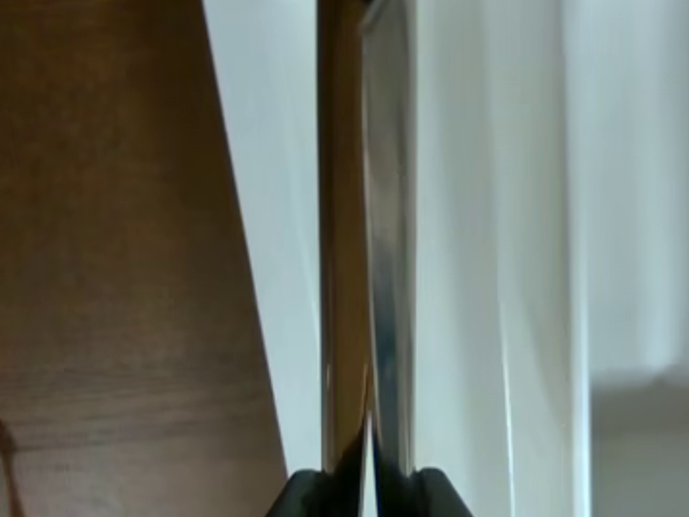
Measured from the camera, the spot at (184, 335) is 24 cm away.
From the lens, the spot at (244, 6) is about 16 cm away.
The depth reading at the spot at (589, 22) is 20 cm.
